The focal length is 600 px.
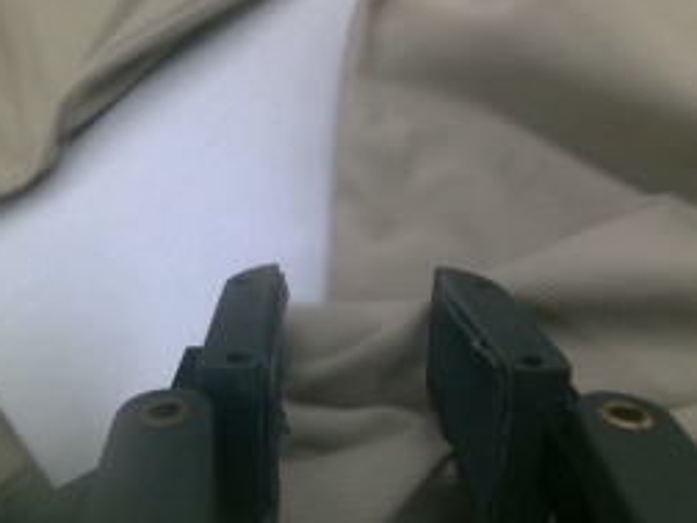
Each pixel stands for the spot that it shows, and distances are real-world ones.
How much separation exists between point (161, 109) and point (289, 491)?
0.117 metres

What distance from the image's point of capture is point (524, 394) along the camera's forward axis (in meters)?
0.075

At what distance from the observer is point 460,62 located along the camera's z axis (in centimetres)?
15.1

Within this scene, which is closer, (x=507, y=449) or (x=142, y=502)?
(x=142, y=502)

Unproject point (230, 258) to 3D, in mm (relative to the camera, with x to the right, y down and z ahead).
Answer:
(-29, -1, 145)

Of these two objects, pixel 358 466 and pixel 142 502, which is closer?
pixel 142 502

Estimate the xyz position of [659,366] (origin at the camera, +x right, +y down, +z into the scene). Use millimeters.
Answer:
(54, 18, 108)

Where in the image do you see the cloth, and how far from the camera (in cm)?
(687,156), 12.9 cm

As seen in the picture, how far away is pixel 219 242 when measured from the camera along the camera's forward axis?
0.147m

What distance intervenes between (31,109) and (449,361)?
13.8 cm

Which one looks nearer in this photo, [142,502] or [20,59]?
[142,502]

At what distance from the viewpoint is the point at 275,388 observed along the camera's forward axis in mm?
82

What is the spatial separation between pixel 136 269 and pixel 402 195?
6.7 centimetres

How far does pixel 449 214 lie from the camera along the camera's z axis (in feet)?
0.447

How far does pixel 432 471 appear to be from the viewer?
0.097 m

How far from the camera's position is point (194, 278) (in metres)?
0.143

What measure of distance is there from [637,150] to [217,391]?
4.21 inches

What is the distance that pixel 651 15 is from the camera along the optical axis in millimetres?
142
